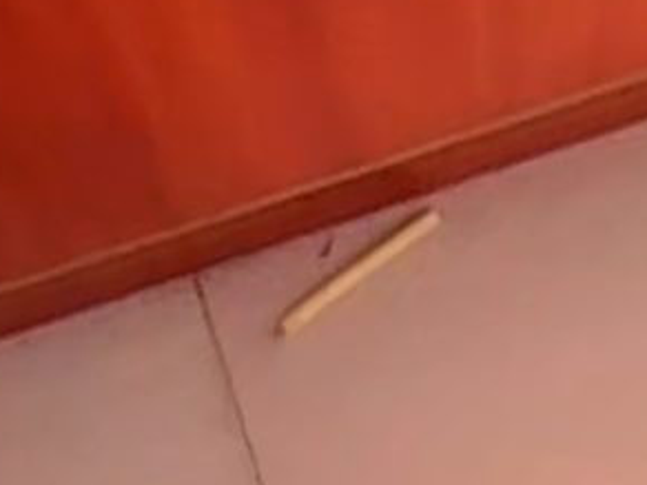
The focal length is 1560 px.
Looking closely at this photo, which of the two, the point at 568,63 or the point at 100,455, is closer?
the point at 568,63

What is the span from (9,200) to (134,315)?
190mm

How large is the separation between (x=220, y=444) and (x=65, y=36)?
275 mm

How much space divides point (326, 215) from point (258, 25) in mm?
207

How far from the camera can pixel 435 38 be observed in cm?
46.9

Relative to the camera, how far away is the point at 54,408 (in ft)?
2.158

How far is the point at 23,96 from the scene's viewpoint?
430 mm

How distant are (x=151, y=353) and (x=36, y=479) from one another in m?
0.070

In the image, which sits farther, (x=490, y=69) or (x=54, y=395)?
(x=54, y=395)

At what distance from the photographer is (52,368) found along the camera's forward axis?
26.06 inches

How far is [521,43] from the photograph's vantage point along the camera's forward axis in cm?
48.7

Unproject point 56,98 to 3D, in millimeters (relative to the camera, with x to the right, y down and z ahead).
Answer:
(-74, -40, 435)

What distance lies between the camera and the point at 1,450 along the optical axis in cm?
65.4

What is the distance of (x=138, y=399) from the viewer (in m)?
0.655

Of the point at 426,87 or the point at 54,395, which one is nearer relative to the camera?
the point at 426,87

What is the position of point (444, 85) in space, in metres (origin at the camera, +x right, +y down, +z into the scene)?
(0.038, -0.050, 0.496)

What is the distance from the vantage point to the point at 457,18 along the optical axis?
46.4 cm

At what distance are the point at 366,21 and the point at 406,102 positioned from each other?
55 millimetres

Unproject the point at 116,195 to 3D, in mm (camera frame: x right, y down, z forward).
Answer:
(-64, -14, 487)

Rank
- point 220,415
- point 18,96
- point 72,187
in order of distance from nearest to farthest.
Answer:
point 18,96 < point 72,187 < point 220,415

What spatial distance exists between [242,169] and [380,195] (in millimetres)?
144

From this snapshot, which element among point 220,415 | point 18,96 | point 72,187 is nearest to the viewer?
point 18,96

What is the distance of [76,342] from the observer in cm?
66.4
